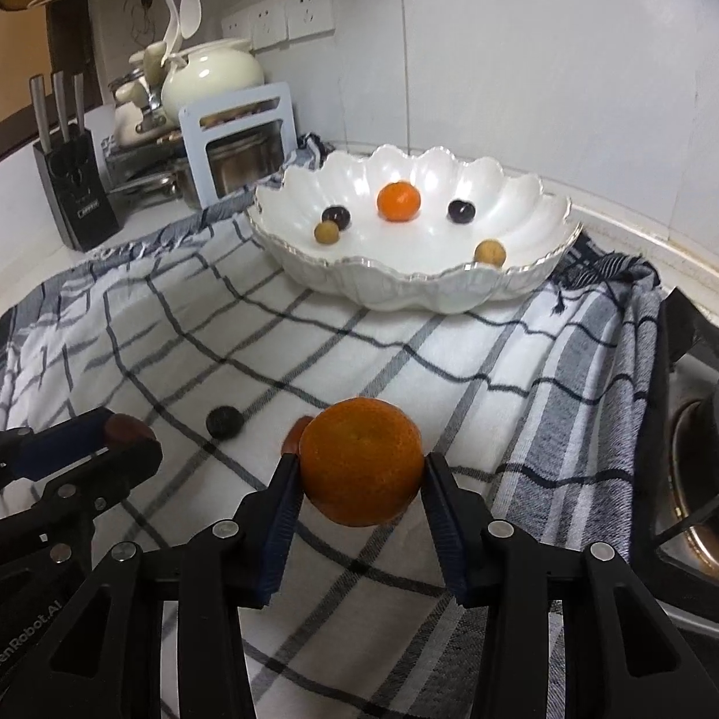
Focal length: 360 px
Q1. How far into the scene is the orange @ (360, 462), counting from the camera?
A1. 10.3 centimeters.

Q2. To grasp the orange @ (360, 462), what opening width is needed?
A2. 4.2 centimeters.

